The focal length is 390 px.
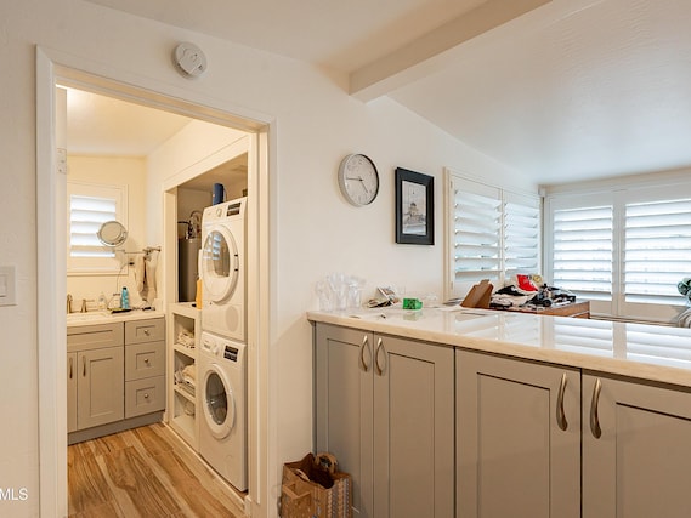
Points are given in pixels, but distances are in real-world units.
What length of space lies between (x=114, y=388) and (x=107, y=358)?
0.24m

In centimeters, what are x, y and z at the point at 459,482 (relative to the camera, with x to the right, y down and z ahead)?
(40, 80, 140)

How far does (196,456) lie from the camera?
254 cm

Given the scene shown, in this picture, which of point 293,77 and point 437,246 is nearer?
point 293,77

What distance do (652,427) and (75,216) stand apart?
12.8ft

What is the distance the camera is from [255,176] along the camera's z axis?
196 centimetres

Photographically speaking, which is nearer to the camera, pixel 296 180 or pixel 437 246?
pixel 296 180

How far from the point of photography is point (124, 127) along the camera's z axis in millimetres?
2698

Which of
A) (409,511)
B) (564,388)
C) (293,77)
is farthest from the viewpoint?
(293,77)

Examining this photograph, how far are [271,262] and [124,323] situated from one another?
1765 mm

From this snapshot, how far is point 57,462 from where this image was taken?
4.39ft

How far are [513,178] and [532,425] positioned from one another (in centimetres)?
308

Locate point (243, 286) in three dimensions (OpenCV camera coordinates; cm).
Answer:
(-56, 15, 211)

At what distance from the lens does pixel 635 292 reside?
386 centimetres

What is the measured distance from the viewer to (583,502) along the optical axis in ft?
3.68

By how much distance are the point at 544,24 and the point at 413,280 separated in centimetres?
158

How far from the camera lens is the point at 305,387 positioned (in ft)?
6.66

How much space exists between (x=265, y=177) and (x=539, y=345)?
1.37 meters

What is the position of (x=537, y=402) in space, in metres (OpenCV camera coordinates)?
(0.58, 0.44, 1.21)

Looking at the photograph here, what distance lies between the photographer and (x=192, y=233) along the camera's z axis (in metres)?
3.42

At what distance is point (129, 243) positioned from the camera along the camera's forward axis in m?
3.54

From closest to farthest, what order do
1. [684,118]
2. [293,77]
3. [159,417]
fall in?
[293,77] → [684,118] → [159,417]

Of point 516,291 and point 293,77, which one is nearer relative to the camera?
point 293,77
